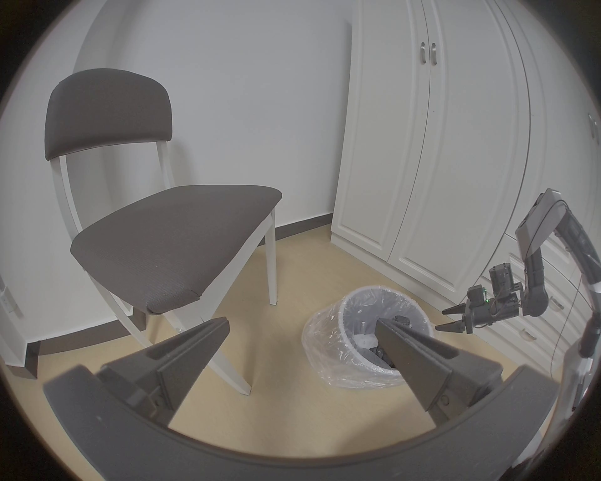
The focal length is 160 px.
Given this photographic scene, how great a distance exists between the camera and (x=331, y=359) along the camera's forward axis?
26.5cm

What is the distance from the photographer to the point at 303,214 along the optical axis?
3.545 feet

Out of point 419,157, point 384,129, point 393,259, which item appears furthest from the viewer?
point 393,259

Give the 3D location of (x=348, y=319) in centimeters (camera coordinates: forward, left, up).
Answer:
(34.5, -11.2, -18.3)

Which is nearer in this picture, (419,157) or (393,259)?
(419,157)

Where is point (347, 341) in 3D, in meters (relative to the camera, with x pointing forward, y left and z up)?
(0.272, -0.090, -0.192)

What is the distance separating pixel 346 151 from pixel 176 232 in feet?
2.77

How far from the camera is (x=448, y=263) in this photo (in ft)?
1.68

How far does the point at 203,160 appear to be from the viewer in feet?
1.89

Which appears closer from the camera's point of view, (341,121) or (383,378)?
(383,378)

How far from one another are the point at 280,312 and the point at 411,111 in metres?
0.95

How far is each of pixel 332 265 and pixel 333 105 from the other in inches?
38.12

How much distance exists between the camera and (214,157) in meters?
0.60

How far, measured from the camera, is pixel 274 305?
1.997 feet

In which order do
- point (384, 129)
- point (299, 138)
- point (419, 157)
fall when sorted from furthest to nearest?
point (299, 138), point (384, 129), point (419, 157)

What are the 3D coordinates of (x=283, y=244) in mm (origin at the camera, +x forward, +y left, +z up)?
(1003, 105, -20)

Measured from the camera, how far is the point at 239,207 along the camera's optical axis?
0.26 meters

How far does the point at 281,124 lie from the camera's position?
27.56 inches

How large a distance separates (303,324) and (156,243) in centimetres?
52.4

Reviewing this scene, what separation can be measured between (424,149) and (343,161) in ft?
1.35

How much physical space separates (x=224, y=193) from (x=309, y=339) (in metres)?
0.37

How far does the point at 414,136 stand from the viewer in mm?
485

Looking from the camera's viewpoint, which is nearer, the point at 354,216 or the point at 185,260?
the point at 185,260
